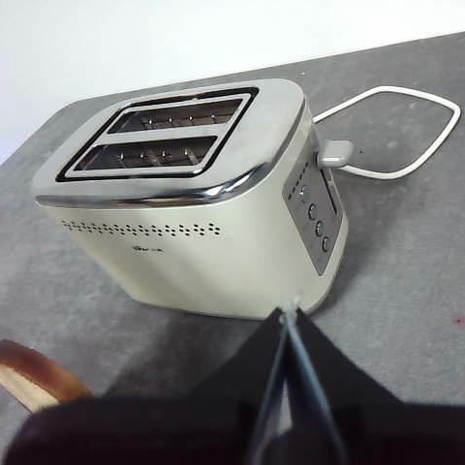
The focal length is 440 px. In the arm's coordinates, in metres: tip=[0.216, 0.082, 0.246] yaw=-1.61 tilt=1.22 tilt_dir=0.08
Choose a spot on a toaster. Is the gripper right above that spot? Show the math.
Toaster: at (186, 207)
Going straight down, the gripper lands: below the picture
Gap right in the picture ~ -0.099 m
Gap up in the picture ~ 0.156 m
Picture right, in the arm's axes = (cos(yaw), sin(yaw)) = (cos(-1.61), sin(-1.61)) = (-0.039, -0.999)
Picture up, in the arm's axes = (-sin(yaw), cos(yaw)) = (0.999, -0.039)
Move = gap right * picture right + gap up * picture up = -0.099 * (-0.039, -0.999) + 0.156 * (0.999, -0.039) = (0.160, 0.093) m
Goal = tip + move = (0.216, 0.082) + (0.160, 0.093) = (0.376, 0.175) m
Distance to move = sqrt(0.160**2 + 0.093**2) = 0.185 m
Lined up (within 0.02 m)? 0.185 >= 0.02, so no
